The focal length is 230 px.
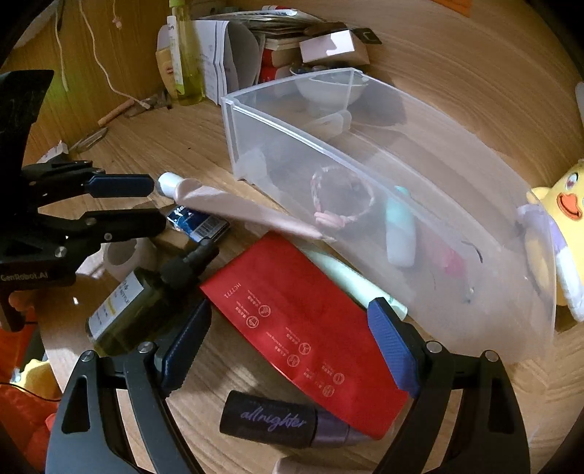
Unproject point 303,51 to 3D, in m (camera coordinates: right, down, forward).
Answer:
(0.019, -0.244, 0.213)

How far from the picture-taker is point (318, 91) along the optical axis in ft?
0.58

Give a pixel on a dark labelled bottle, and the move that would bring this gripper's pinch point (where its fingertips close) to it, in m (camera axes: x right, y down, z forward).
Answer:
(139, 303), offset (-0.073, -0.007, -0.040)

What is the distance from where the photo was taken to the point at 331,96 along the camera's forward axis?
193mm

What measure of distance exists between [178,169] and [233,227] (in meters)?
0.10

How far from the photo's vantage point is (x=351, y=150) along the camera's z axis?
0.22 metres

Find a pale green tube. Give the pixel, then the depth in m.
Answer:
[347, 277], 0.130 m

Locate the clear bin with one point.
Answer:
(292, 120)

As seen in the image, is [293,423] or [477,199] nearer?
[293,423]

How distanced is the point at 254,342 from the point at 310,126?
197mm

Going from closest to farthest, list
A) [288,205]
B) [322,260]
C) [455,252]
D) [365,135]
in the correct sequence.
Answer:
[455,252]
[322,260]
[288,205]
[365,135]

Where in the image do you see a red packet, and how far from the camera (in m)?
[292, 310], 0.109 m

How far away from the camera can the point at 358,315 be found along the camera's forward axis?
11.2 cm

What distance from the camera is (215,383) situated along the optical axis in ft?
0.35

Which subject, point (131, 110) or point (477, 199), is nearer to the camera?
point (477, 199)

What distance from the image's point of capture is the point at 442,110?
0.706 feet

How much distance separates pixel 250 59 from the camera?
0.22 meters

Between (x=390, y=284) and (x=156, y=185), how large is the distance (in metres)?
0.21

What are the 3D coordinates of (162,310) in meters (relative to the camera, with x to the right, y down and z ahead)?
(-0.064, 0.035, 0.098)

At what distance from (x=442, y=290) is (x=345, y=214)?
6.7 centimetres

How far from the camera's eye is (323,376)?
0.09 meters
